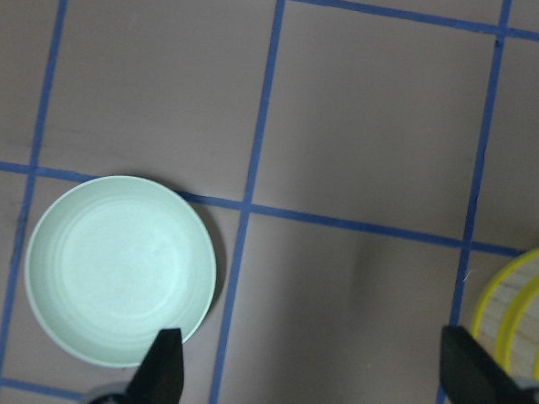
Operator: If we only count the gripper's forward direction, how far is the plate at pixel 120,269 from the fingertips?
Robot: 30.4 cm along the approach axis.
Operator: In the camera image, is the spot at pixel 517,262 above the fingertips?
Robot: Yes.
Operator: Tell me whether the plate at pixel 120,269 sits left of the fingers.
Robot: yes
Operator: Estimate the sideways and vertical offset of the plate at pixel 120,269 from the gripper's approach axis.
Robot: The gripper should go 18.5 cm to the left and 6.7 cm down.
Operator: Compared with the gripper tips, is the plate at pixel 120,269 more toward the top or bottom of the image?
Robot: The plate at pixel 120,269 is nearer the top of the image than the gripper tips.
